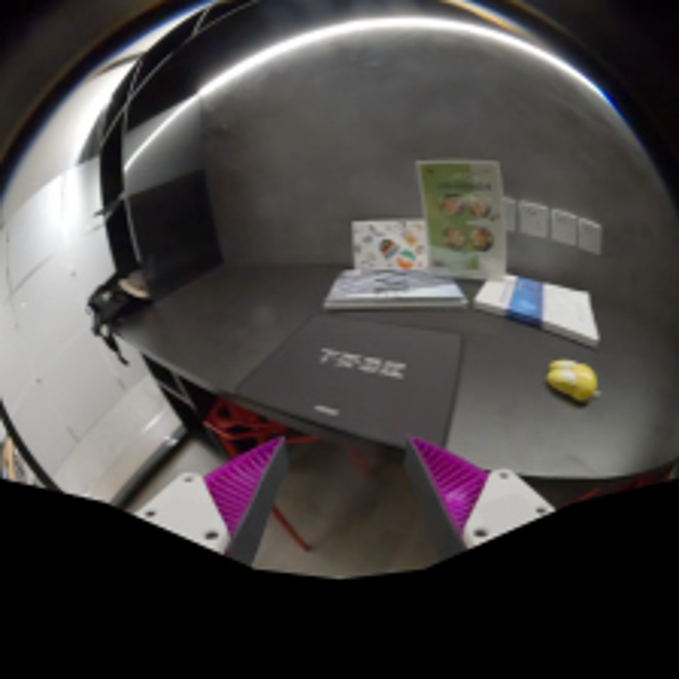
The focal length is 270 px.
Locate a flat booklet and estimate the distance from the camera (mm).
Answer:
(395, 292), 582 mm

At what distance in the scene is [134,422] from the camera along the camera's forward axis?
3.930ft

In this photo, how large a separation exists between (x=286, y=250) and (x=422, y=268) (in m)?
0.50

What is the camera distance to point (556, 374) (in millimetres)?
281

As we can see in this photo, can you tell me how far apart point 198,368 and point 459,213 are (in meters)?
0.67

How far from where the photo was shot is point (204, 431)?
146.6 centimetres

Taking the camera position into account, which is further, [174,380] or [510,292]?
[174,380]

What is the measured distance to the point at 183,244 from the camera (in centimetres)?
89.7

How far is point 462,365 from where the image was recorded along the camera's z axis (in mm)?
366

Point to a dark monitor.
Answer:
[159, 219]

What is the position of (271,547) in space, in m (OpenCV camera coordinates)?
(-0.306, 0.927, 0.866)

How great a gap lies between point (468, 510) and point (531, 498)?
0.03 metres

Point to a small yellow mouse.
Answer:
(571, 380)

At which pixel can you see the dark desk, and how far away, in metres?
(274, 319), 0.558 metres

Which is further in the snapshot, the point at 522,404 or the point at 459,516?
the point at 522,404

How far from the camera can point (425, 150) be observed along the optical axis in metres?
0.56

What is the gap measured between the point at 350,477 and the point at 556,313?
44.84 inches

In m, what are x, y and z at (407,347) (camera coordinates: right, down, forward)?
(0.108, 0.013, 0.415)

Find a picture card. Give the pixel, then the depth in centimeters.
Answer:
[389,250], 71.9 centimeters

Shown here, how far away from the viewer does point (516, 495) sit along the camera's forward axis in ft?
0.23

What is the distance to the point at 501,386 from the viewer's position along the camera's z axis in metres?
0.32

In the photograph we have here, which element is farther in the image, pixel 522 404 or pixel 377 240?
pixel 377 240

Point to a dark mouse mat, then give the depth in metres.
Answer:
(359,377), 0.368 metres
